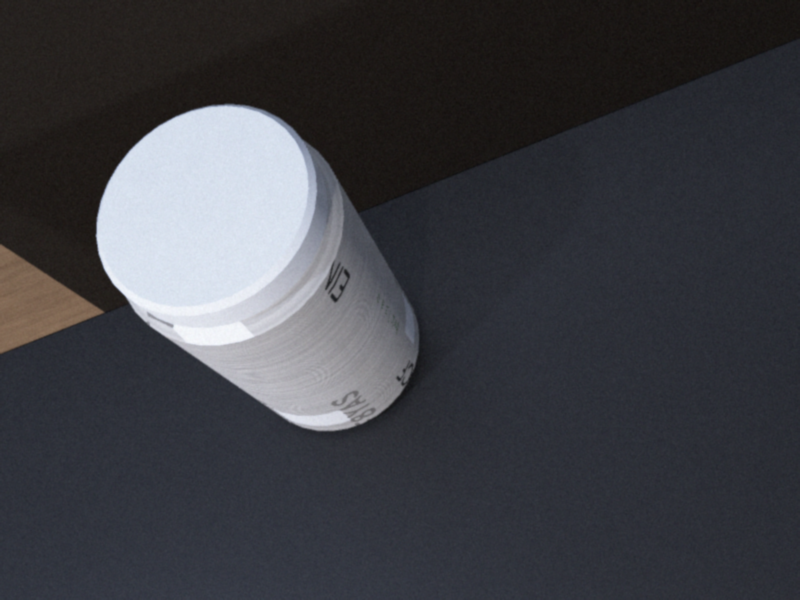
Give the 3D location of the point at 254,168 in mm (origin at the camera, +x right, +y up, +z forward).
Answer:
(-45, 40, 264)

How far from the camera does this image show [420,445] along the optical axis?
371mm

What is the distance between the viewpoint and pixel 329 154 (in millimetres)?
923

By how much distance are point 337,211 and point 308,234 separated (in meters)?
0.02

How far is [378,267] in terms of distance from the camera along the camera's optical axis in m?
0.32

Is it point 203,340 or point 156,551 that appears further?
point 156,551

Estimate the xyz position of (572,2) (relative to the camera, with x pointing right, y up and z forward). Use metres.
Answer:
(0.165, 0.284, 0.825)

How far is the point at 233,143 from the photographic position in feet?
0.88

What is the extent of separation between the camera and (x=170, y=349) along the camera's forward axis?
0.41 meters

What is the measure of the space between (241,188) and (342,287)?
46 mm

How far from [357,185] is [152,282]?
2.445ft

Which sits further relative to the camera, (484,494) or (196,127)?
(484,494)

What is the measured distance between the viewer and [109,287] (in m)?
1.02

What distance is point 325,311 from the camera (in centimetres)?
27.9

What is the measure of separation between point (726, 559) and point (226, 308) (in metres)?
0.21

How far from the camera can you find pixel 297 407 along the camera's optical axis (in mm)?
339

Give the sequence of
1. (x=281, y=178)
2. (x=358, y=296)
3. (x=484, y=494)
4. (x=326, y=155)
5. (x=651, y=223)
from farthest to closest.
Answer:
(x=326, y=155) → (x=651, y=223) → (x=484, y=494) → (x=358, y=296) → (x=281, y=178)
